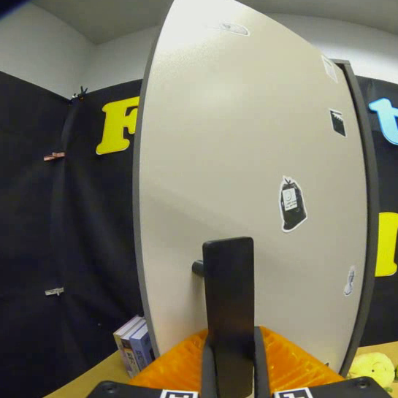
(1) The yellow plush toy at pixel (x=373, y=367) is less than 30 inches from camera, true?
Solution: Yes.
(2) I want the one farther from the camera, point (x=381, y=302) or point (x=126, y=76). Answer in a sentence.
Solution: In this photo, of point (x=381, y=302) and point (x=126, y=76), the more distant one is point (x=126, y=76).
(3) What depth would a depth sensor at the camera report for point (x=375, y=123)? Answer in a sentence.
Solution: In this image, the depth of point (x=375, y=123) is roughly 29.9 inches.
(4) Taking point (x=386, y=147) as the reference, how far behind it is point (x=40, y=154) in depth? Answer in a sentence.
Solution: The offset in depth of point (x=40, y=154) relative to point (x=386, y=147) is 6.0 inches.
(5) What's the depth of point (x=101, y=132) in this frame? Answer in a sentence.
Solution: From the viewpoint of this photo, point (x=101, y=132) is 37.5 inches away.
